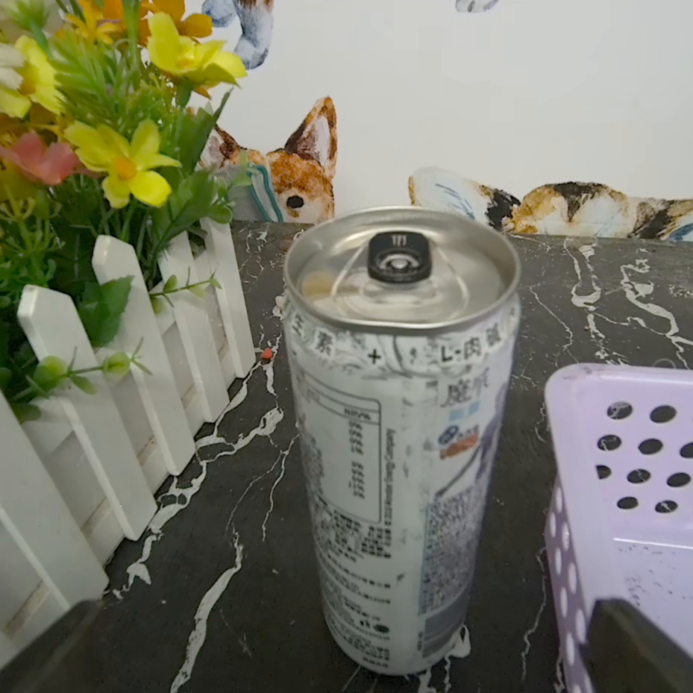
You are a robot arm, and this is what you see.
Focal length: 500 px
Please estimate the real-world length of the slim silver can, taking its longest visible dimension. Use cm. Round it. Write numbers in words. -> Fifteen centimetres
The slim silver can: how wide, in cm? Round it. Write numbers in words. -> Five centimetres
